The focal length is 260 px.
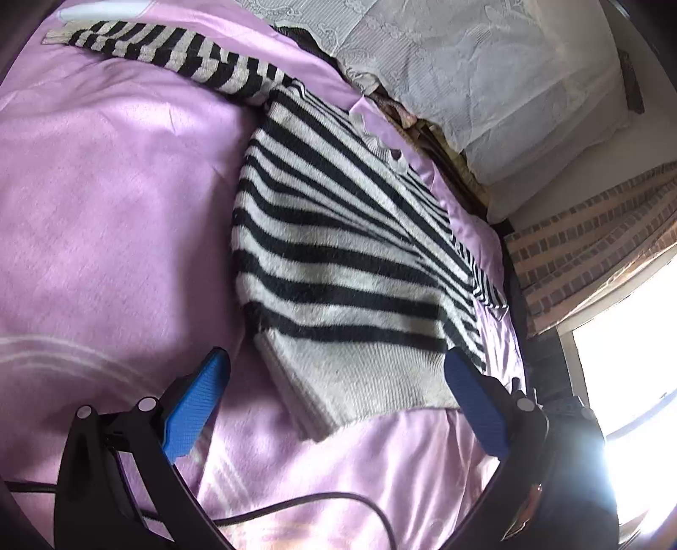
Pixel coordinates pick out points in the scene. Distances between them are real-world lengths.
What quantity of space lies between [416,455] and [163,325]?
208 mm

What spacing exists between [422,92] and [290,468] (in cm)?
76.8

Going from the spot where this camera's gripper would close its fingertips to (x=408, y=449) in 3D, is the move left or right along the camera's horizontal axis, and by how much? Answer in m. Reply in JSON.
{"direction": "right", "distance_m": 0.058}

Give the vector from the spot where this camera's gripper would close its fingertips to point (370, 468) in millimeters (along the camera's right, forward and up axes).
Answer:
(23, 11, -94)

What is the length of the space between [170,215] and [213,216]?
2.8 centimetres

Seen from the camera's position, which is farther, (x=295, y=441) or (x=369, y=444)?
(x=369, y=444)

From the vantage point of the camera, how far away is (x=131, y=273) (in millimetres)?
96

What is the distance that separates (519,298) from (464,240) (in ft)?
1.285

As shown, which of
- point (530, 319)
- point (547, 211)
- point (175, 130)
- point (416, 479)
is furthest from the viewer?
point (547, 211)

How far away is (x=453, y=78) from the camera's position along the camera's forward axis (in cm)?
48.4

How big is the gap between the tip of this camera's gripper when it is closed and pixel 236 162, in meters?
0.151

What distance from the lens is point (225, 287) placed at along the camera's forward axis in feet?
0.433

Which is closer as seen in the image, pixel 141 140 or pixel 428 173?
pixel 141 140

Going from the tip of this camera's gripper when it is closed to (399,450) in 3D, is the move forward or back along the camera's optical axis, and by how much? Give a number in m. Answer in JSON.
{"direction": "forward", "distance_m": 0.034}

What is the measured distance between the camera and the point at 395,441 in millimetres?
165

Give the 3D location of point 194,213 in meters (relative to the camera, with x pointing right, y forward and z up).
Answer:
(-0.083, 0.134, 0.038)

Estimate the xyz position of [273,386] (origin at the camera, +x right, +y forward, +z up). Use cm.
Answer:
(-3.3, 12.7, -5.7)

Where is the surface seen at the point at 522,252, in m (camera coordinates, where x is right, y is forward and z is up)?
(0.664, 0.760, 0.093)

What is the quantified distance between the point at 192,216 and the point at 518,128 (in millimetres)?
881

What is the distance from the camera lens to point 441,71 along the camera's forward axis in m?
0.474

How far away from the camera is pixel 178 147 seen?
0.137 meters

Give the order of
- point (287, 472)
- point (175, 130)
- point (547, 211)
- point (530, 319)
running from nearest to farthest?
point (287, 472) → point (175, 130) → point (530, 319) → point (547, 211)

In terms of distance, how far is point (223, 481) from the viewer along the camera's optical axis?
0.282ft

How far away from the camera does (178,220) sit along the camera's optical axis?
4.90 inches

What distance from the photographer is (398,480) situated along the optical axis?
0.150 m

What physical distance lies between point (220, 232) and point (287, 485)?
14.7cm
